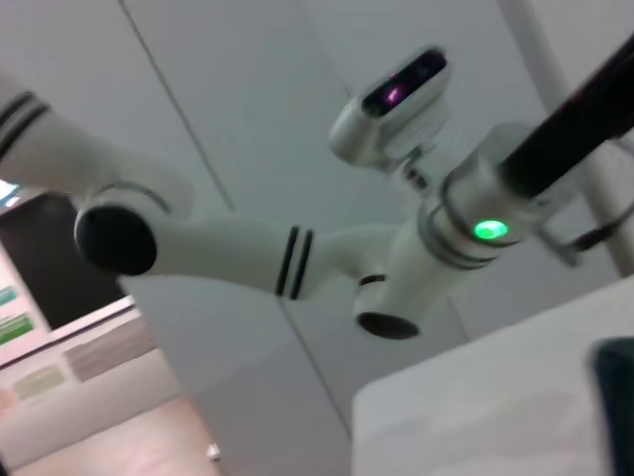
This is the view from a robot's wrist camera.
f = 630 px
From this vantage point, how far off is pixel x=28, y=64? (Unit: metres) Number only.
1.37
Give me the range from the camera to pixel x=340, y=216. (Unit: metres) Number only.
1.29
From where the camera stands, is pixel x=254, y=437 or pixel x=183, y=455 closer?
pixel x=254, y=437
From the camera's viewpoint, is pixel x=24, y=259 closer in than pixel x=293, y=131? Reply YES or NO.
NO
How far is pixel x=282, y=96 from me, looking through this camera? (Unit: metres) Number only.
1.29
